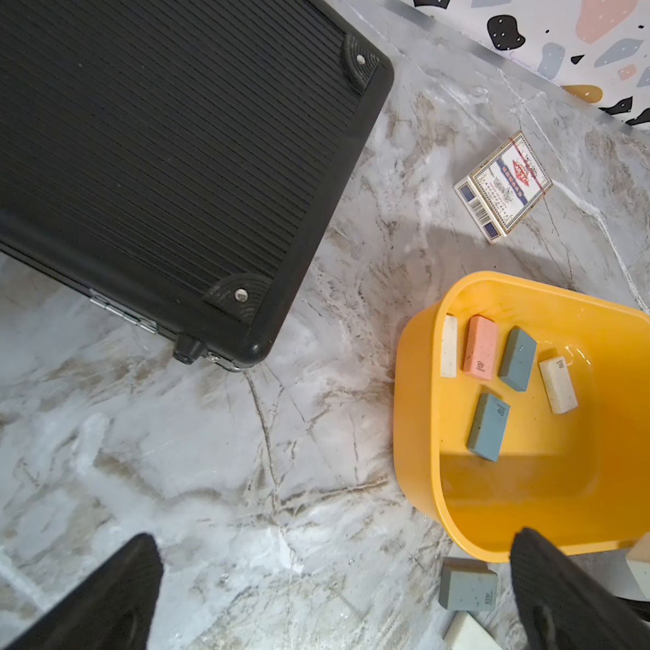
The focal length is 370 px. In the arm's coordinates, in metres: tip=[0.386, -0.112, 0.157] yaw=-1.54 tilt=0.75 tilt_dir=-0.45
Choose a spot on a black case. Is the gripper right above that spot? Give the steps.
Black case: at (135, 140)
Spot straight below the gripper: (241, 470)
Offset right in the picture ~ -0.066 m
Offset up in the picture ~ 0.147 m
Picture right, in the arm's axes = (cos(yaw), sin(yaw)) = (cos(-1.54), sin(-1.54)) = (0.031, -1.000)
Picture up, in the arm's axes = (-sin(yaw), cos(yaw)) = (1.000, 0.031)
Move = offset right * picture right + offset up * picture up = -0.066 * (0.031, -1.000) + 0.147 * (1.000, 0.031) = (0.145, 0.071) m
Goal = tip + move = (0.386, -0.112) + (0.145, 0.071) = (0.531, -0.041) m
Length of the move = sqrt(0.145**2 + 0.071**2) = 0.161 m
Lined up (within 0.02 m)? 0.161 >= 0.02, so no
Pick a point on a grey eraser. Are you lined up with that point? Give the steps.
Grey eraser: at (467, 579)
Spot straight below the gripper: (241, 470)
Offset right in the picture ~ 0.162 m
Offset up in the picture ~ -0.078 m
Picture right, in the arm's axes = (cos(yaw), sin(yaw)) = (cos(-1.54), sin(-1.54)) = (0.031, -1.000)
Picture up, in the arm's axes = (-sin(yaw), cos(yaw)) = (1.000, 0.031)
Move = offset right * picture right + offset up * picture up = 0.162 * (0.031, -1.000) + (-0.078) * (1.000, 0.031) = (-0.073, -0.164) m
Goal = tip + move = (0.386, -0.112) + (-0.073, -0.164) = (0.313, -0.276) m
Length of the move = sqrt((-0.073)**2 + (-0.164)**2) = 0.180 m
Lined up (within 0.02 m)? 0.180 >= 0.02, so no
